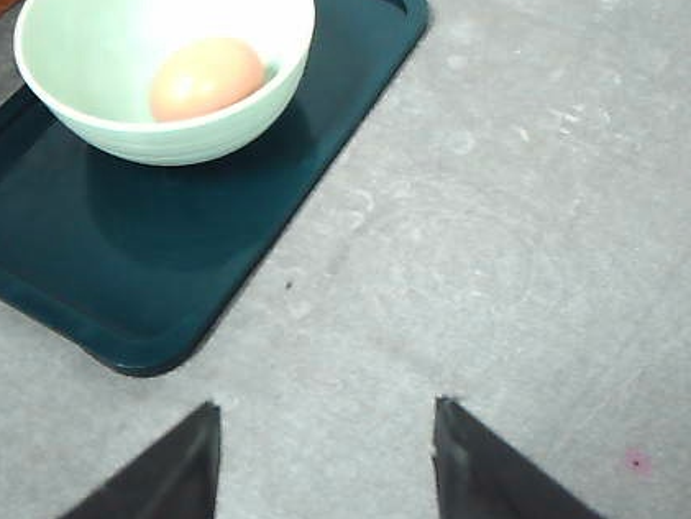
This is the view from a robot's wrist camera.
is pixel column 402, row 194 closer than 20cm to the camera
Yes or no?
no
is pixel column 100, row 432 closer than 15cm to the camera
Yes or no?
no
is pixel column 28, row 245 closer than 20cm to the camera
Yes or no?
no
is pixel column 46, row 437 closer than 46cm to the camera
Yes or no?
yes
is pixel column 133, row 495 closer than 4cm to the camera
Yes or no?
no
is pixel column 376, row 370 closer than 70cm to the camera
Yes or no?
yes
